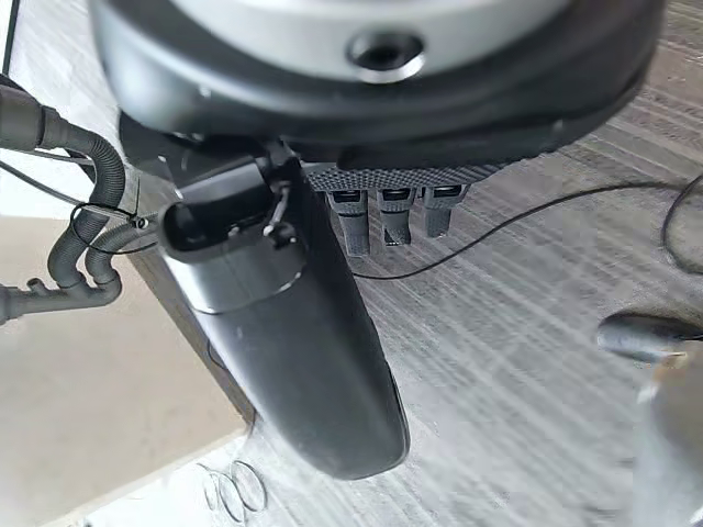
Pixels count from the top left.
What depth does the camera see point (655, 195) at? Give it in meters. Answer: 0.473 m.
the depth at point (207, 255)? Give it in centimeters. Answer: 6.2 cm.
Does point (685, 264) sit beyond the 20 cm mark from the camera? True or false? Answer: True.
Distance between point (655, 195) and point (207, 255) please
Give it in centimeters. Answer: 63.0 cm.
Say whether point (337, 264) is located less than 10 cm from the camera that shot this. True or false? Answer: True.
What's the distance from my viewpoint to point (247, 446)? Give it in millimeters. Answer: 1090 mm.
